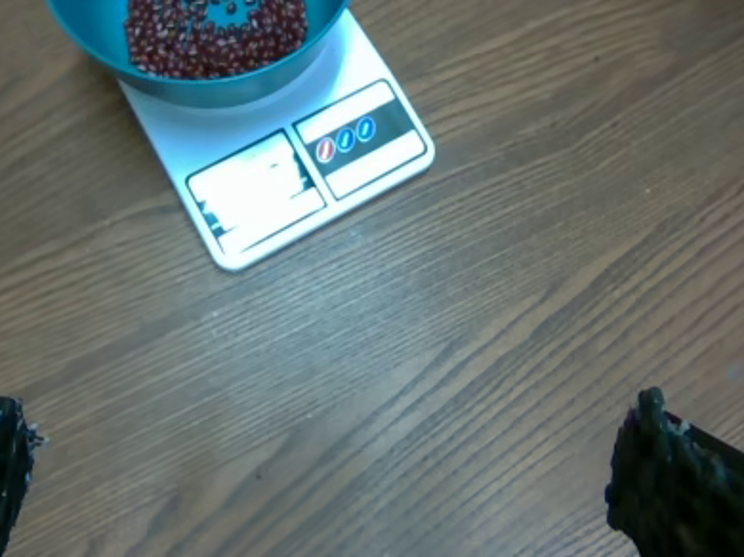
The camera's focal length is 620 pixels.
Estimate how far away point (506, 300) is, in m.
0.375
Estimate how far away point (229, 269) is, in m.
0.360
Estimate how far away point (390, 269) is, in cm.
37.8
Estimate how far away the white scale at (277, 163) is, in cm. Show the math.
Real span: about 15.0 cm
Edges: (173, 181), (385, 69)
Apparent span = sqrt((385 - 173)^2 + (181 - 69)^2) = 240 px
Depth = focal length * real span / apparent span = 620 * 15.0 / 240 = 38.8 cm
